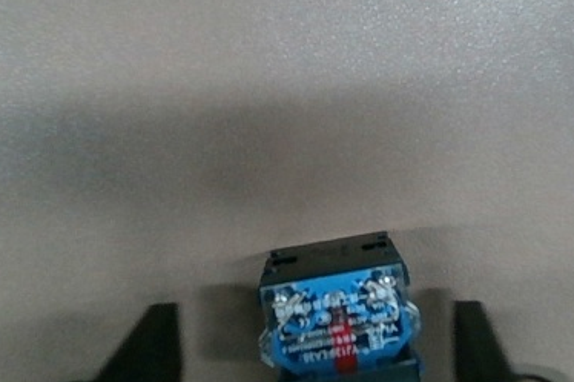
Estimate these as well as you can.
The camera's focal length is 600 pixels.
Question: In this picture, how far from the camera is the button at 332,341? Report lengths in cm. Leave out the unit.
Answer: 13.5

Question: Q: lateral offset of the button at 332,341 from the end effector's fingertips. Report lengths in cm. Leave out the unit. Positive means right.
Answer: 0.5

